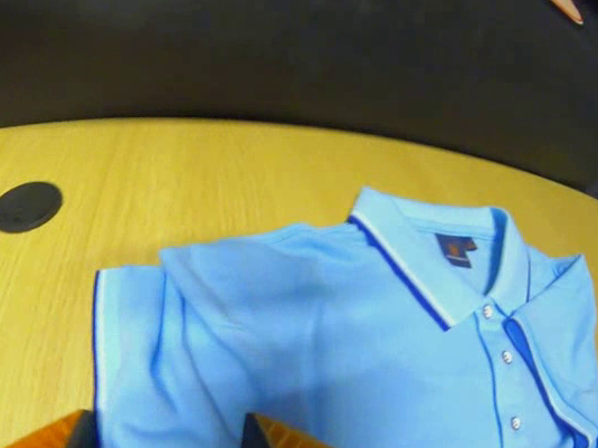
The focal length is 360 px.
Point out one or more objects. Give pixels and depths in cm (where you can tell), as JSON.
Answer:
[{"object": "sleeve", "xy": [135, 393], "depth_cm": 12.0}, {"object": "light blue short-sleeved polo shirt", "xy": [353, 349], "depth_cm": 17.5}, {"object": "buttoned placket", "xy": [521, 371]}]

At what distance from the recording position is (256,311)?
0.174 meters

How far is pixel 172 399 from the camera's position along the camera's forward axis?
12.6cm

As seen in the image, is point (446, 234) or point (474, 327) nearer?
point (474, 327)

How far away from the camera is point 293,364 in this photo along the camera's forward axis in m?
0.159

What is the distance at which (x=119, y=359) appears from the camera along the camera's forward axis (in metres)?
0.128

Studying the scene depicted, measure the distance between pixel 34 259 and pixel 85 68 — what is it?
0.630 feet

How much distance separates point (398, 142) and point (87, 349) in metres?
0.355

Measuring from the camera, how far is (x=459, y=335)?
198mm

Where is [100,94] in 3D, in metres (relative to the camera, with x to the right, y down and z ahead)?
(-0.158, -0.136, 0.257)

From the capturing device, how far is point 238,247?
0.655ft

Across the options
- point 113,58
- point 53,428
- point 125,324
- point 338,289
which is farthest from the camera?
point 113,58

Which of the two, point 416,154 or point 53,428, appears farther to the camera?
point 416,154

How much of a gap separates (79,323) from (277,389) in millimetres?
99

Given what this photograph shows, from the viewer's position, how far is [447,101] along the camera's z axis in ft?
1.100

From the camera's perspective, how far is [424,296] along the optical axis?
0.212 meters

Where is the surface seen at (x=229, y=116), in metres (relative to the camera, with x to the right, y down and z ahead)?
(-0.057, -0.113, 0.315)

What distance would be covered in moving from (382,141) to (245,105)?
0.145 metres
